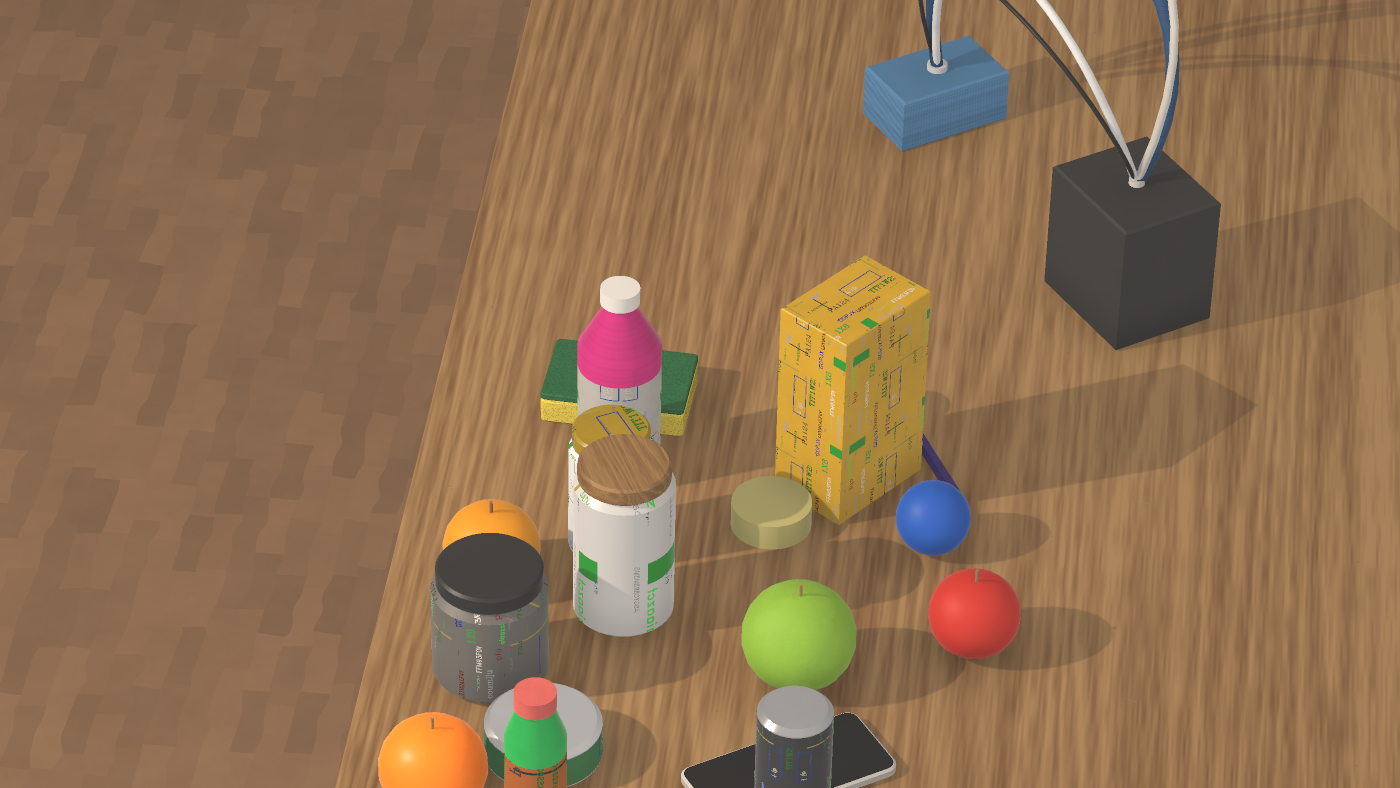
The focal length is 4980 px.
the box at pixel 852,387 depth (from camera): 370 centimetres
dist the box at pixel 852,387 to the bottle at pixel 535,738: 43 centimetres
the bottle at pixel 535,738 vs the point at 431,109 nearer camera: the bottle at pixel 535,738
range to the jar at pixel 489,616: 356 centimetres
